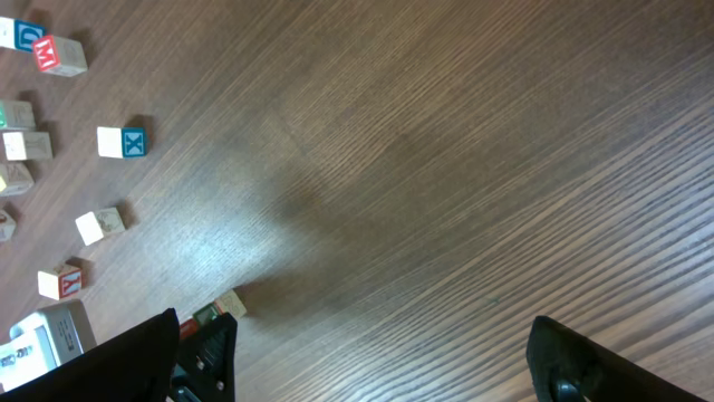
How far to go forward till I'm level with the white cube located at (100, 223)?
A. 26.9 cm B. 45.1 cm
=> A
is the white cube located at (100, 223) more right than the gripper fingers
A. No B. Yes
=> A
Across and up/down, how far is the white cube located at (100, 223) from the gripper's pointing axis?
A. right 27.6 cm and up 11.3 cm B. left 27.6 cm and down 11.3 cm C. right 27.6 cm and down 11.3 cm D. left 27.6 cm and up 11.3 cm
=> B
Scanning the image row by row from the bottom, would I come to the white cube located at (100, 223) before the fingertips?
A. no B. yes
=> A
